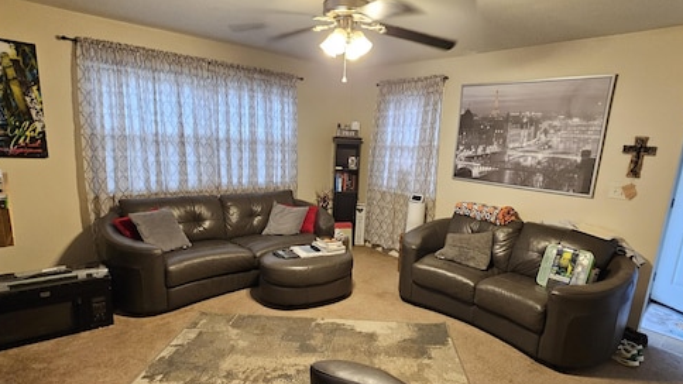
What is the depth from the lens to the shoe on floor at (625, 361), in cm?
270.9
